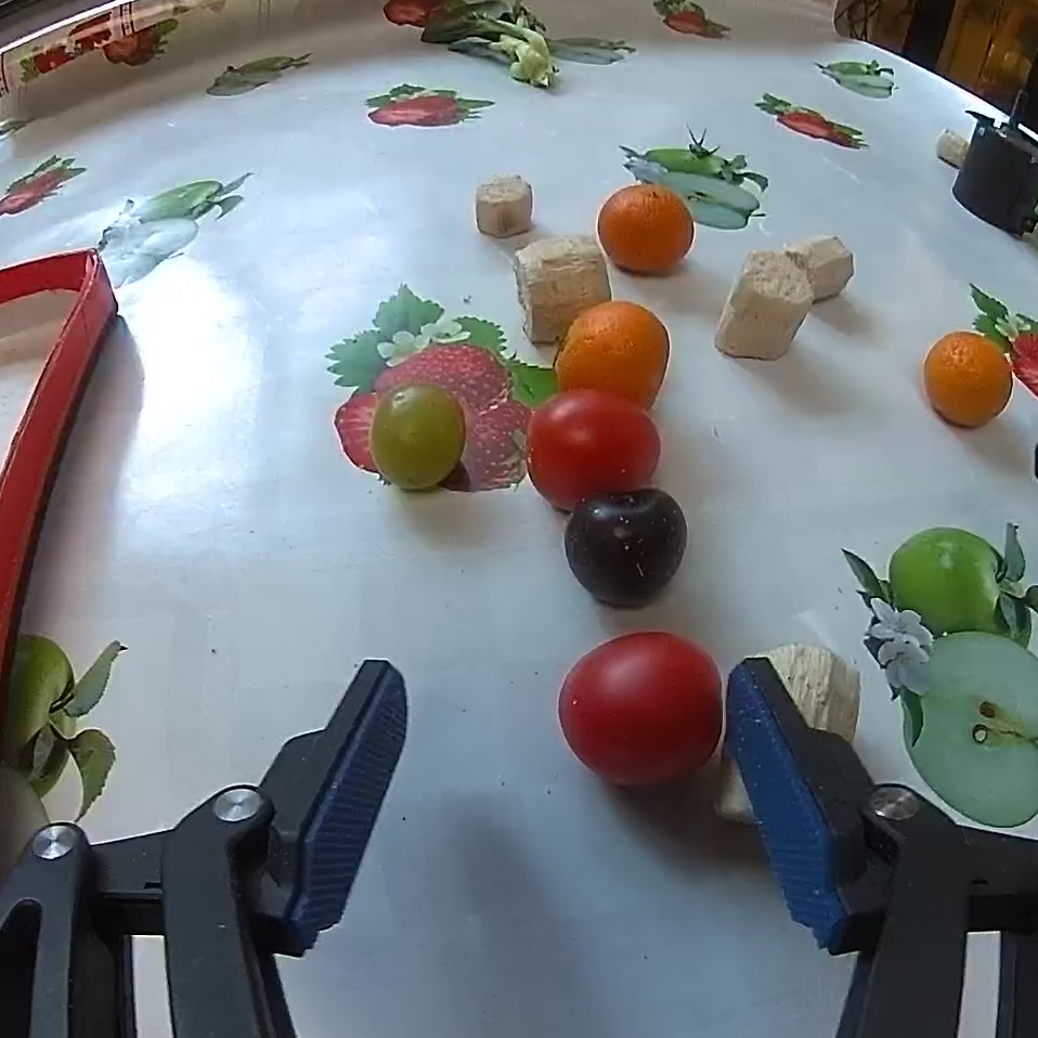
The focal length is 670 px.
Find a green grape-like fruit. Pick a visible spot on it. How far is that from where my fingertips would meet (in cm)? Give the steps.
Where the fingertips would meet: at (562, 673), depth ≈ 13.1 cm
Green grape-like fruit: at (415, 436), depth ≈ 16.3 cm
Ahead = object depth - fingertip depth = 16.3 - 13.1 = 3.2 cm
Right of the fingertips ≈ -3.7 cm
Down from the fingertips ≈ -5.1 cm
Straight-line distance = √(ahead² + right² + down²) = √(3.2² + (-3.7)² + (-5.1)²) = 7.1 cm
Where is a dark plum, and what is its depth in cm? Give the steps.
Pixel: (626, 544)
Opposite edges: (566, 559), (687, 540)
Apparent size = √((687 - 566)² + (559 - 540)²) = 122 px
True size ≈ 2.8 cm
Depth = focal length × true size / apparent size = 670 × 2.8 / 122 = 15.4 cm
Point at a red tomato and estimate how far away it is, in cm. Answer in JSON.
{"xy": [640, 709], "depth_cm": 11.7}
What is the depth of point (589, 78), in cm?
39.8
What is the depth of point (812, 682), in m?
0.122
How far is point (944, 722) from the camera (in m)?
0.145
